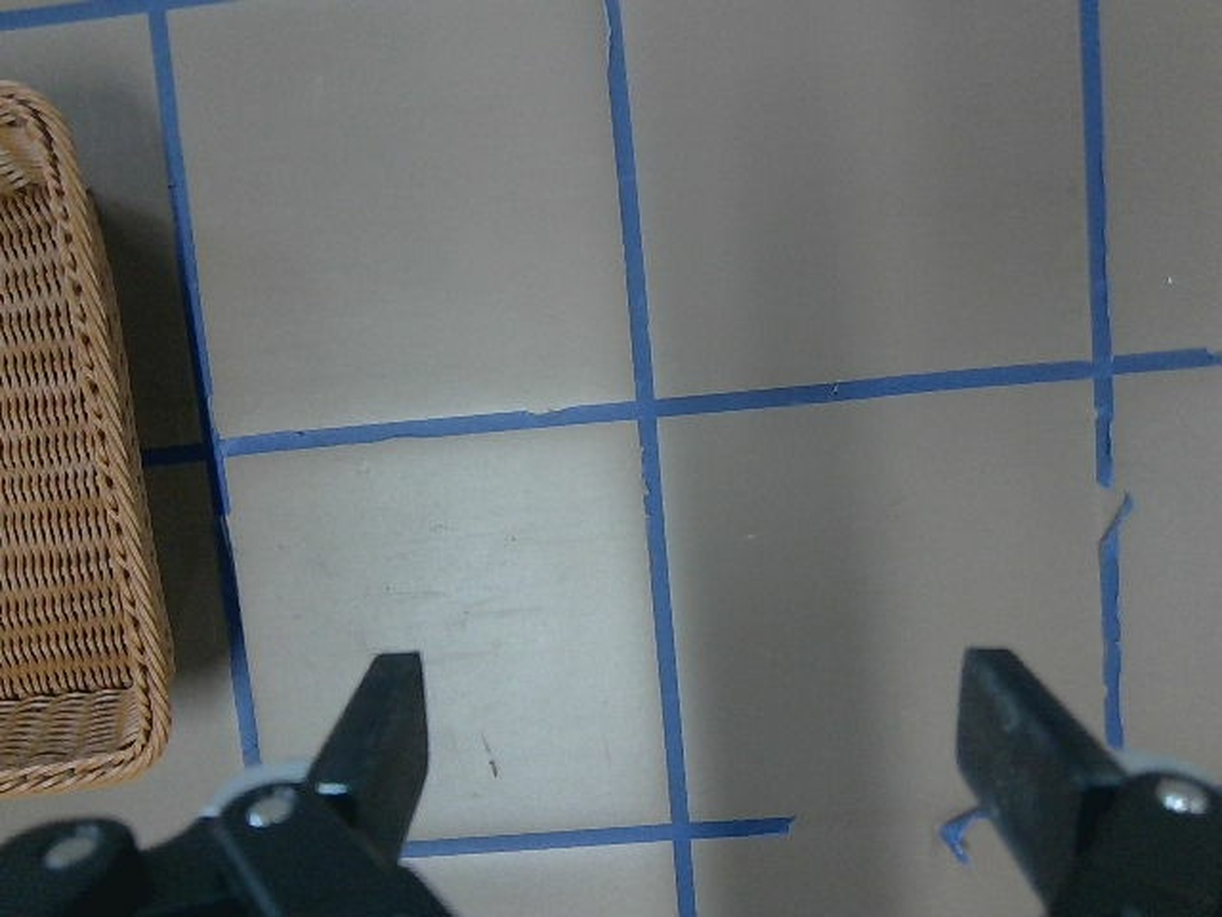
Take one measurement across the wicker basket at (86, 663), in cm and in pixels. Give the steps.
Real span ~ 28.5 cm
Edges: (85, 197), (85, 784)
Span in pixels = 784 - 197 = 587 px
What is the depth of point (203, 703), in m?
0.50
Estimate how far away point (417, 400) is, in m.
0.48
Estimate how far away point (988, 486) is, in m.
0.47
